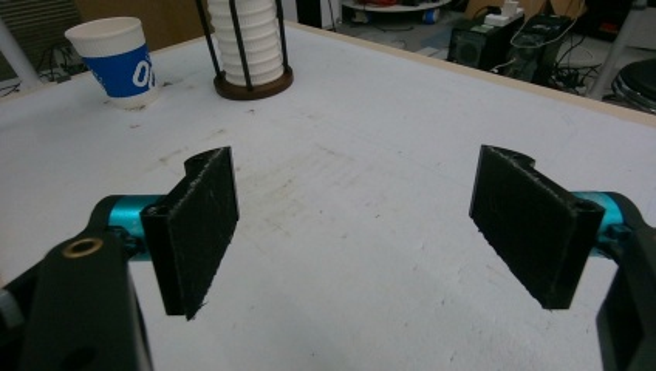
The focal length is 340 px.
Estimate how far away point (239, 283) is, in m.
0.221
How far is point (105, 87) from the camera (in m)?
0.410
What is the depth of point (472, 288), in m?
0.209
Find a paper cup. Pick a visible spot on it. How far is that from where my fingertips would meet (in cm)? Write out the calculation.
Where the fingertips would meet: pixel (354, 204), depth ≈ 11.2 cm
Paper cup: pixel (107, 39), depth ≈ 37.1 cm
Forward = object depth - fingertip depth = 37.1 - 11.2 = 25.9 cm
Right of the fingertips ≈ -25.4 cm
Down from the fingertips ≈ -16.9 cm
Distance = √(forward² + right² + down²) = √(25.9² + (-25.4)² + (-16.9)²) = 40.0 cm
